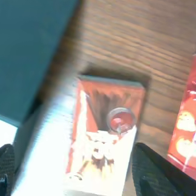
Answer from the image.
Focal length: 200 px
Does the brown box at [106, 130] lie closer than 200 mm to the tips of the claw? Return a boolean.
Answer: True
